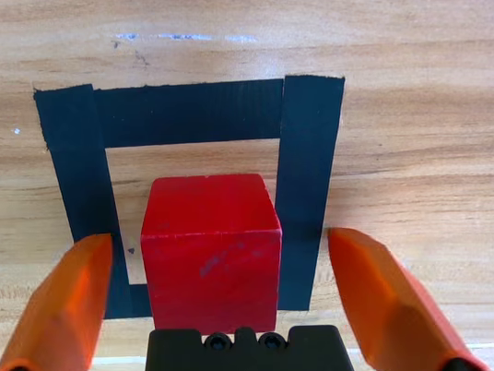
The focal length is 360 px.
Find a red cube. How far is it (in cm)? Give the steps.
Position in the image: (212, 228)
Opposite edges: (142, 258), (280, 251)
Size in pixels = √((280 - 142)² + (258 - 251)²) = 138 px
Real size ≈ 3.9 cm
Distance from the camera = focal length × real size / size in pixels = 360 × 3.9 / 138 = 10.2 cm
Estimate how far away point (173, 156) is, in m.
0.131
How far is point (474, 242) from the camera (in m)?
0.151
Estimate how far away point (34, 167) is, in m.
0.133
